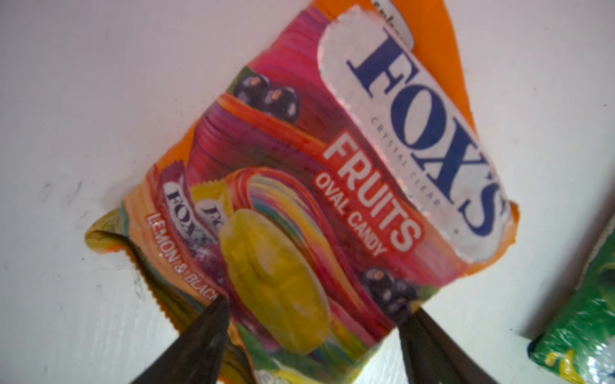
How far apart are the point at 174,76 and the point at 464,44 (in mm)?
132

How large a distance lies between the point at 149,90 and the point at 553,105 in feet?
0.640

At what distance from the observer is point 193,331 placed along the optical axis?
75mm

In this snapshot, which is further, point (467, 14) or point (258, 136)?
point (467, 14)

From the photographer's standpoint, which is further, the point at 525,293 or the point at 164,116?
the point at 525,293

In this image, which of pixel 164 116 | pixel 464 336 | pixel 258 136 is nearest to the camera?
pixel 258 136

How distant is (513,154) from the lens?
113 mm

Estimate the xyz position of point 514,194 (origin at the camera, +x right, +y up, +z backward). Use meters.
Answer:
(0.111, -0.003, -0.117)

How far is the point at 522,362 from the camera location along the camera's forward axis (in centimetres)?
13.5

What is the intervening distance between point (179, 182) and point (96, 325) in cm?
8.8

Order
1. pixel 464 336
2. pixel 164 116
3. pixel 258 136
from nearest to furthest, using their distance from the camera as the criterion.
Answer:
pixel 258 136 < pixel 164 116 < pixel 464 336

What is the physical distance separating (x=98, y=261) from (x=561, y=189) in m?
0.240

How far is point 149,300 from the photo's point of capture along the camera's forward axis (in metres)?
0.102

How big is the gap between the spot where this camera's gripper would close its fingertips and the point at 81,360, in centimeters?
11.2

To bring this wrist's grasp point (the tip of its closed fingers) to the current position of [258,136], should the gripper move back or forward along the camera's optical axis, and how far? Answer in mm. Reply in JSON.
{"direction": "back", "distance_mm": 22}

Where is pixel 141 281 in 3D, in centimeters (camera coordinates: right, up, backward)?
(-7.9, -4.1, -10.1)

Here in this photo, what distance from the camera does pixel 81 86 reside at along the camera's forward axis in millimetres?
87

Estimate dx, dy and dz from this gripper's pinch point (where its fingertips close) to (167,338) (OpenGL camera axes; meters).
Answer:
(-0.069, -0.018, -0.012)

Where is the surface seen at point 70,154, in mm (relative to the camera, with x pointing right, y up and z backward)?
(-100, 13, -90)

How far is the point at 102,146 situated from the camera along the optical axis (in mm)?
91

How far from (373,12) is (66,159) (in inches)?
5.21

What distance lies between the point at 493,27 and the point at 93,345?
238mm

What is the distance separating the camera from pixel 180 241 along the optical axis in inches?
2.92

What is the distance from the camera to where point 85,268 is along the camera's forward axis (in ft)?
0.319

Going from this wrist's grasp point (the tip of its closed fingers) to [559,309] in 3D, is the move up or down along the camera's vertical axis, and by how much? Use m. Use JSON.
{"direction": "down", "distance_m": 0.019}

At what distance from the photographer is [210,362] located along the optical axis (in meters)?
0.083

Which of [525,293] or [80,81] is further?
[525,293]
